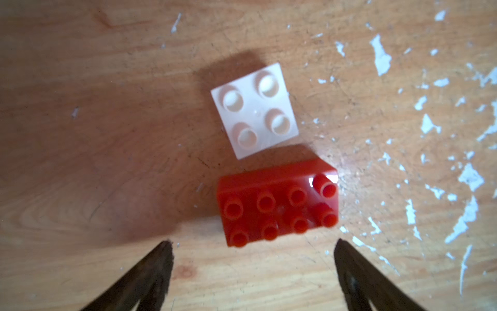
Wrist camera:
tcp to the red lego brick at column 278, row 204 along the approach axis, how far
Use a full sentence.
Along the gripper's pointing direction, the red lego brick at column 278, row 204 lies ahead of the fingertips by 0.2 in.

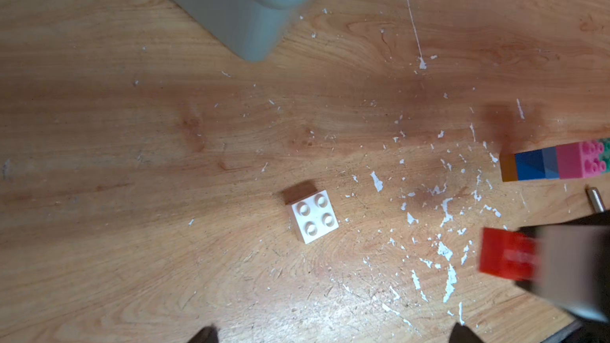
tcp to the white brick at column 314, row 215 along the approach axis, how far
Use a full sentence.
Along the gripper's pointing direction, the white brick at column 314, row 215 lies ahead of the fingertips by 4.7 in.

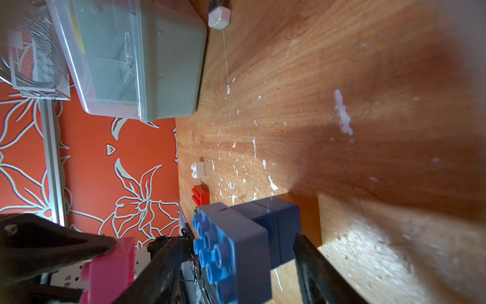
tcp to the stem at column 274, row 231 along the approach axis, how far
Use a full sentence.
Along the gripper's pointing direction, the stem at column 274, row 231 lies ahead of the fingertips by 0.4 in.

